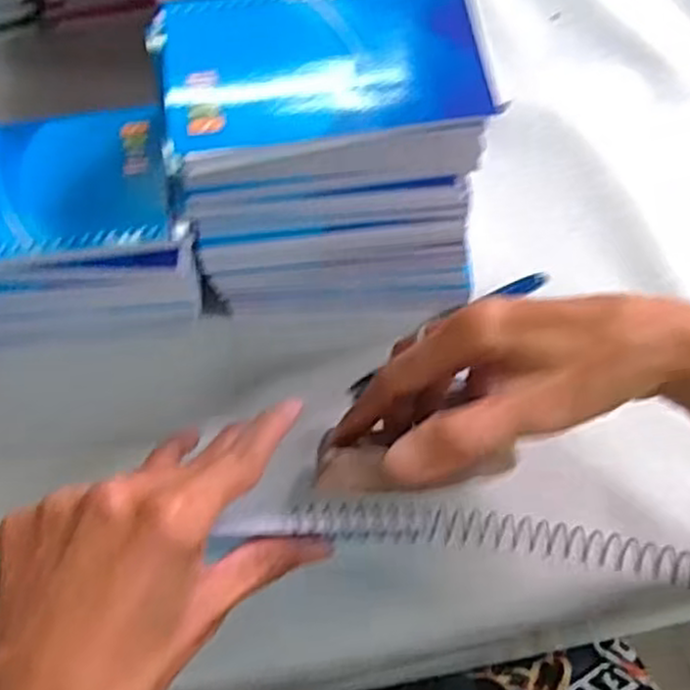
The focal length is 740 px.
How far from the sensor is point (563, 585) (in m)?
0.334

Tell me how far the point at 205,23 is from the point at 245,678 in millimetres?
290

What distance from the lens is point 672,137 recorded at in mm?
447

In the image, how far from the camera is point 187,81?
0.970 ft

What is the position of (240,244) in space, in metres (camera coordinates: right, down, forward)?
(-0.052, -0.050, 0.364)

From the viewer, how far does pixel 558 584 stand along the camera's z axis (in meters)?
0.335

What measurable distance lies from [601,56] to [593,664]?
1.300 ft

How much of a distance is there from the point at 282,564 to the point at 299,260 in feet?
0.514

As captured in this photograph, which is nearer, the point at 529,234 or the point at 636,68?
the point at 529,234

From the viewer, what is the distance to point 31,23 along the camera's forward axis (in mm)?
517

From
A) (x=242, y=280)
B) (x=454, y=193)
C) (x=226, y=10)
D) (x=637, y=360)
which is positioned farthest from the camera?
(x=242, y=280)

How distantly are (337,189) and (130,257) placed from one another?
0.103 meters

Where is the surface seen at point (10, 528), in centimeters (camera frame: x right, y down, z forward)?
(-11.7, 6.4, 26.1)

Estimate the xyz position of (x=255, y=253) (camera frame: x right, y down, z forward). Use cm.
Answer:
(-4.5, -4.6, 37.0)

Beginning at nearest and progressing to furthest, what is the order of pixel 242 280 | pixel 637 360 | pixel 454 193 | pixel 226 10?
1. pixel 637 360
2. pixel 226 10
3. pixel 454 193
4. pixel 242 280

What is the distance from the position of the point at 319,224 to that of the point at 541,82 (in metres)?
0.213

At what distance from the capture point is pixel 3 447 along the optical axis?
399 millimetres

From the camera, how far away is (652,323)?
268 mm

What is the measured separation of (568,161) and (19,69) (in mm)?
374

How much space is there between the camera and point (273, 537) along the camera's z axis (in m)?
0.283

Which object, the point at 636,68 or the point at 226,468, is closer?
the point at 226,468

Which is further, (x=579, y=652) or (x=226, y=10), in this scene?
(x=579, y=652)

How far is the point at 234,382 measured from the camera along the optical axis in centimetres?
40.6
